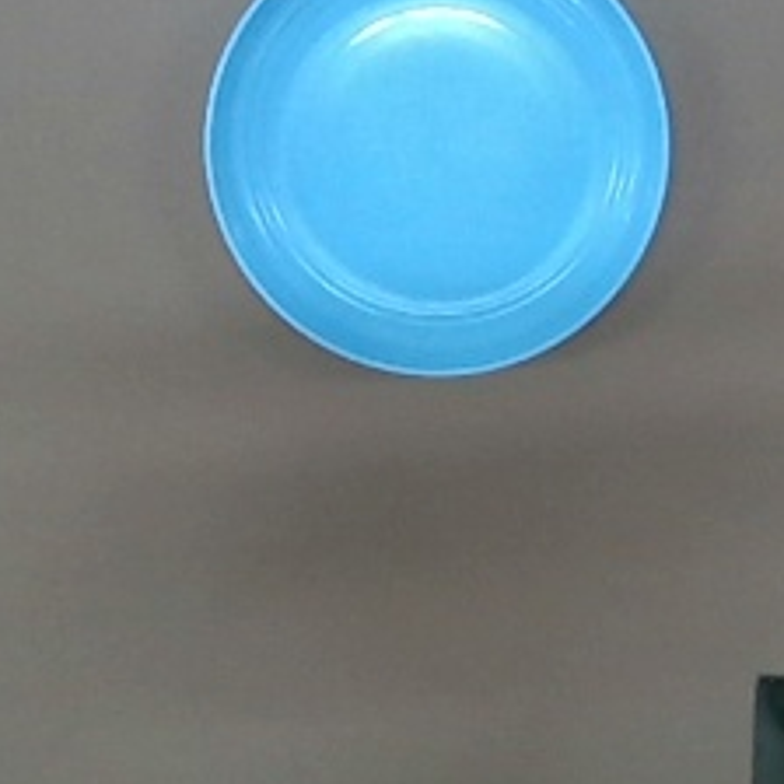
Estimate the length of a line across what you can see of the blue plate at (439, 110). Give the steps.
Actual size ≈ 19.5 cm
Opposite edges: (208, 145), (666, 145)
Apparent size = 666 - 208 = 458 px
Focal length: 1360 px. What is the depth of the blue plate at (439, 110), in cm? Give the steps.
Distance = focal length × actual size / apparent size = 1360 × 19.5 / 458 = 57.9 cm
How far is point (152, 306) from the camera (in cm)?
61.0
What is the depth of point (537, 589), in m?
0.625
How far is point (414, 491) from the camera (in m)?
0.619
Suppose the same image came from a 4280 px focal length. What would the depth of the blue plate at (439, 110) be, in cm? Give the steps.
Distance = focal length × actual size / apparent size = 4280 × 19.5 / 458 = 182.2 cm
